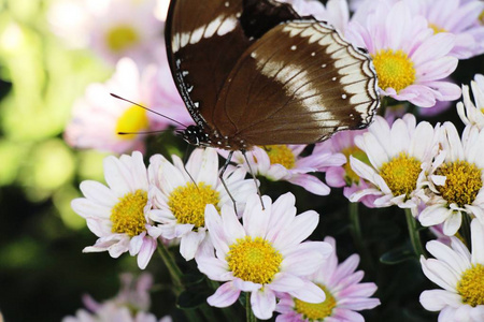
[INFO] the yellow pollen disc at [254, 260] ↔ the chrysanthemum flower at [289, 164] distance: 4.0 cm.
[INFO] width (the yellow pollen disc at [254, 260]): 1.4 cm.
[INFO] physical length of the chrysanthemum flower at [289, 164]: 3.4 cm.
